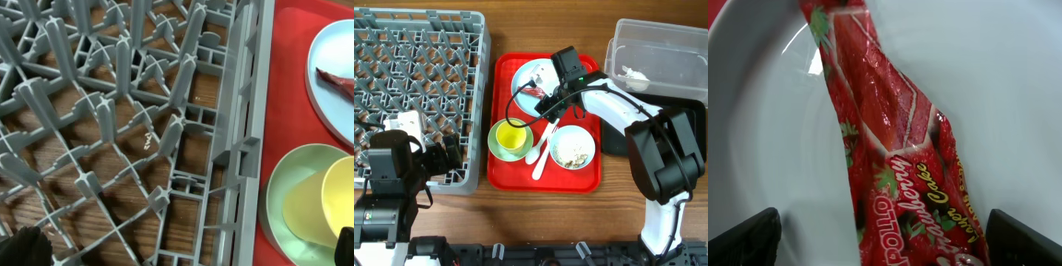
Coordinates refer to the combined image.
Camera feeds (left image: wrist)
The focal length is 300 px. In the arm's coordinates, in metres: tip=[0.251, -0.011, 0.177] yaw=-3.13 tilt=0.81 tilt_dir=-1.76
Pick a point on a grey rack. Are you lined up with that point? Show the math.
Grey rack: pixel (82, 108)
Where the gripper would land, going straight down: (148, 241)
Offset right in the image ≈ -0.069 m
Offset up in the image ≈ 0.115 m
Image right, in the arm's axes = (cos(yaw), sin(yaw)) = (cos(-3.13), sin(-3.13)) = (-1.000, -0.012)
Image up, in the arm's axes = (-sin(yaw), cos(yaw)) = (0.012, -1.000)
Move = offset right * image right + offset up * image up = -0.069 * (-1.000, -0.012) + 0.115 * (0.012, -1.000) = (0.070, -0.114) m
Target = tip + move = (0.251, -0.011) + (0.070, -0.114) = (0.321, -0.125) m
Distance to move = sqrt(0.070^2 + (-0.114)^2) = 0.134 m
Lined up (within 0.02 m)? 0.134 >= 0.02, so no
